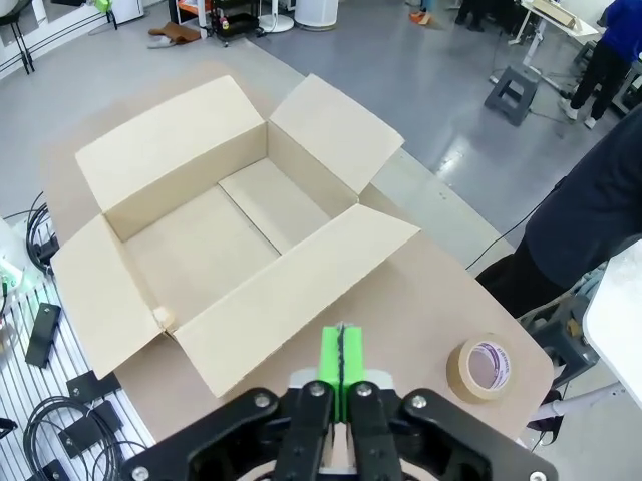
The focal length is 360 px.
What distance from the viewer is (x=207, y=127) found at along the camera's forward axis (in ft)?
2.004

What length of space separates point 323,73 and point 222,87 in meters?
2.050

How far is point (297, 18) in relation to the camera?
2773mm

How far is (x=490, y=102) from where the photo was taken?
247.2 centimetres

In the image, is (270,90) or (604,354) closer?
(604,354)

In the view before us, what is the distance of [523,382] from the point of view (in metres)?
0.531

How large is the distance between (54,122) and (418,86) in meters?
2.747

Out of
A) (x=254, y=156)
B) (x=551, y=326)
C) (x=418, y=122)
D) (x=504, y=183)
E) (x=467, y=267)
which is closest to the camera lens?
(x=254, y=156)

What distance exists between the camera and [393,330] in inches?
22.34

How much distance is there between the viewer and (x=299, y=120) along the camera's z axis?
0.622 meters

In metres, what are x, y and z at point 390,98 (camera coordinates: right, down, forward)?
(0.489, -1.064, 2.338)

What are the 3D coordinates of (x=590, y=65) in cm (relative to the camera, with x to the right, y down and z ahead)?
(240.5, -164.8, 223.1)

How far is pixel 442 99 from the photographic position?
242.6 cm

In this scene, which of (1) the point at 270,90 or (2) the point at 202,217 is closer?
(2) the point at 202,217

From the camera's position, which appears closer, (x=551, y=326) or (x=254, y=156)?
(x=254, y=156)

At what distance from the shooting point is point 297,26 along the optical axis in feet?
9.274

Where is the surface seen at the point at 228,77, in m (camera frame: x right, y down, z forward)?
(-0.184, -0.341, 0.638)

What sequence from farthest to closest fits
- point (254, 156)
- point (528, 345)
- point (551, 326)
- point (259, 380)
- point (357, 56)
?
point (357, 56)
point (551, 326)
point (254, 156)
point (528, 345)
point (259, 380)

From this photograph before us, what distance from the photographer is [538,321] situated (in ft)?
4.849

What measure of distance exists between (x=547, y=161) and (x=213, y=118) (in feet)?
8.220

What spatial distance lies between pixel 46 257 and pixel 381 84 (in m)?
2.397

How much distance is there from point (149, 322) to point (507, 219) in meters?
1.974

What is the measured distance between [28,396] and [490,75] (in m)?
3.652
